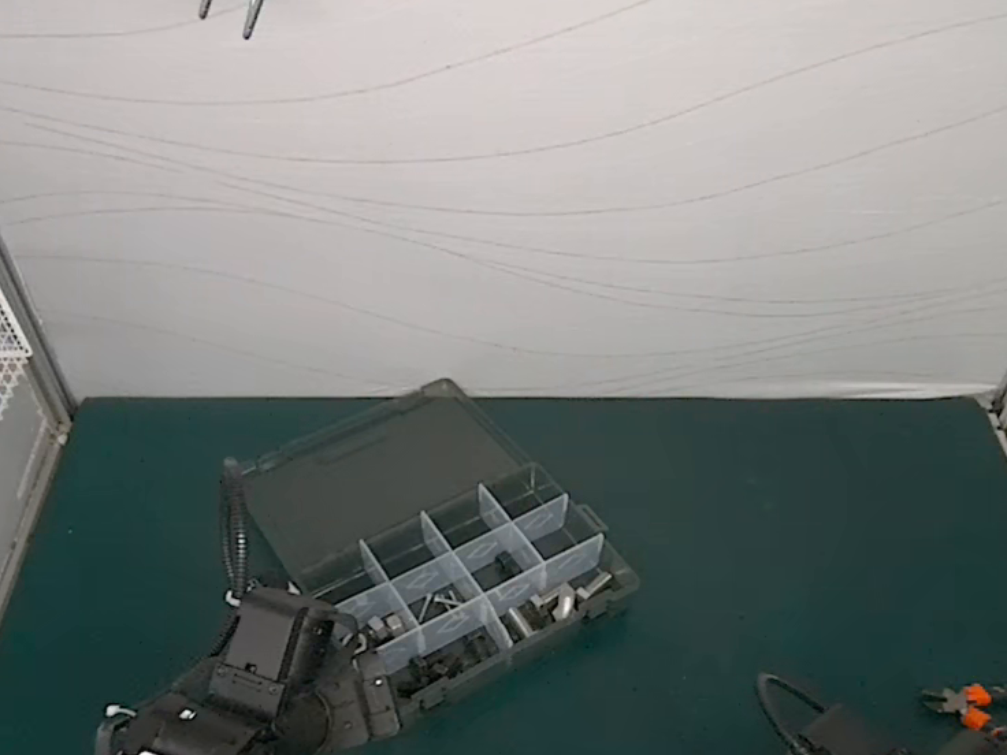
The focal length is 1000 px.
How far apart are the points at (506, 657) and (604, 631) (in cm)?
10.8
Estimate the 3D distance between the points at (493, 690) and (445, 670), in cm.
5.1
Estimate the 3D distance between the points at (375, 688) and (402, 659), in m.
0.209
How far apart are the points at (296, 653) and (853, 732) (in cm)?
37.5
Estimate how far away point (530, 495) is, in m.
1.146
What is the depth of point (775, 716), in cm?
69.2
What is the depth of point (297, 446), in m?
1.190
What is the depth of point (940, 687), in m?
0.983
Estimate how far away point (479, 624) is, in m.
1.028
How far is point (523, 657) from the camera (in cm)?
99.6
